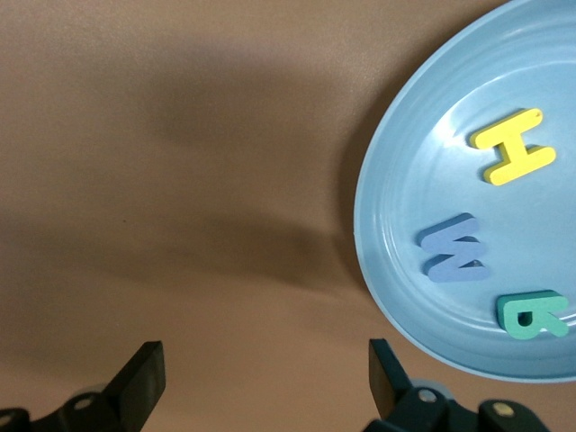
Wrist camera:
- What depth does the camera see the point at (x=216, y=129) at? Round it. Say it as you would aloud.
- seven inches
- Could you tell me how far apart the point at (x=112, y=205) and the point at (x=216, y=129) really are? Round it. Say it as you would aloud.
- three inches
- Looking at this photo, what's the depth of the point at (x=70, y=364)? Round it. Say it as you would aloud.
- ten inches
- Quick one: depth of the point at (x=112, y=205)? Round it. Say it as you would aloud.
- eight inches
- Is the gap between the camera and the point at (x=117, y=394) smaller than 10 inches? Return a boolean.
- true
